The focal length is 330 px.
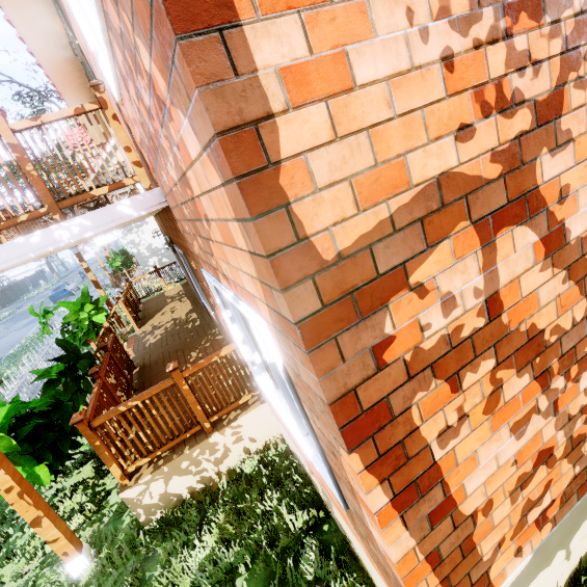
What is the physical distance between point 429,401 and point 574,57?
5.52 feet

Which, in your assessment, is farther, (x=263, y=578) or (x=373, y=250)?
(x=263, y=578)

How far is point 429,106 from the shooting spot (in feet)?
3.90

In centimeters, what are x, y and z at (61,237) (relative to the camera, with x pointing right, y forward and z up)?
(-224, 325, 55)

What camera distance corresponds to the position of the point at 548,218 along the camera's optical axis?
158 centimetres

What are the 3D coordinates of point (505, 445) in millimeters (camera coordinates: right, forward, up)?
(1154, 1809, -821)

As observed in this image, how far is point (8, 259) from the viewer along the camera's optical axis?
3131 millimetres

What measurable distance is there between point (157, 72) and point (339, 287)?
1022 mm

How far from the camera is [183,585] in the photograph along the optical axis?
352 cm

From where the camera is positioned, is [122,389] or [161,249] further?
[161,249]

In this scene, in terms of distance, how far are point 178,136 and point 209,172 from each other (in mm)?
348

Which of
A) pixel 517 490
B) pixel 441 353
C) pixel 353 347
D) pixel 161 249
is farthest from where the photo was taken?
pixel 161 249

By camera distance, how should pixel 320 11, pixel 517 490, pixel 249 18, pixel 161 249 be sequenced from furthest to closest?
pixel 161 249, pixel 517 490, pixel 320 11, pixel 249 18

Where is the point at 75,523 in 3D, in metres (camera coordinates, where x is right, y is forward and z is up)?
(-3.09, 4.89, -3.25)

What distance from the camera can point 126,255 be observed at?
2165cm

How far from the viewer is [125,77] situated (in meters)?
1.98

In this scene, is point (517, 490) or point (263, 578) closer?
point (517, 490)

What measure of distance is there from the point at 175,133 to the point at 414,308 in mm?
1263

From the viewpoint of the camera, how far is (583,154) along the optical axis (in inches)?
63.0

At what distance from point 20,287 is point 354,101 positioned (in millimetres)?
66257

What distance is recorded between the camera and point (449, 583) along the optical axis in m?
1.84

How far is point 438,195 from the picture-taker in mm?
1289

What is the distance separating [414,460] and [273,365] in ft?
3.75
